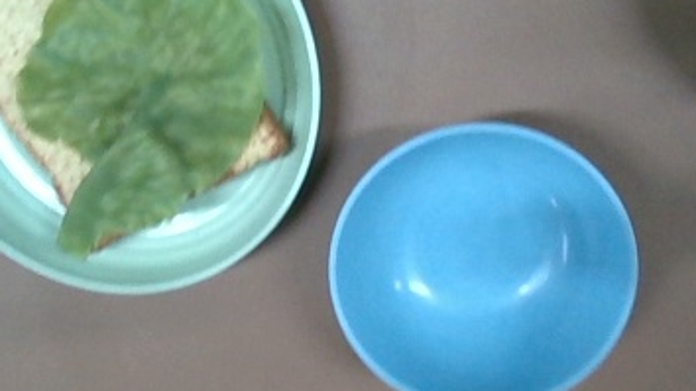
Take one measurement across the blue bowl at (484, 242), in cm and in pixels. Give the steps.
Physical span ≈ 13.4 cm
Edges: (331, 268), (636, 268)
Apparent span = 636 − 331 = 305 px
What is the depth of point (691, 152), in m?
0.368
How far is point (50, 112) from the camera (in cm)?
34.4
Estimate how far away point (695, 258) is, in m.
0.385
